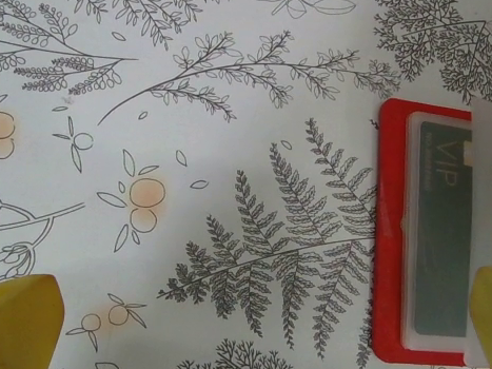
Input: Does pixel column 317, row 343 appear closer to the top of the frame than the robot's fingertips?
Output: no
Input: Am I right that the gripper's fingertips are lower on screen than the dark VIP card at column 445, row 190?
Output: yes
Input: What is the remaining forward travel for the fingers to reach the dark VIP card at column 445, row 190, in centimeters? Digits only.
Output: 7.6
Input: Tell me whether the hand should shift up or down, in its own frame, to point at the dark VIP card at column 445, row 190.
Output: down
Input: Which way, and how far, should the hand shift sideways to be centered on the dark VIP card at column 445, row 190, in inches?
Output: right: 3.0
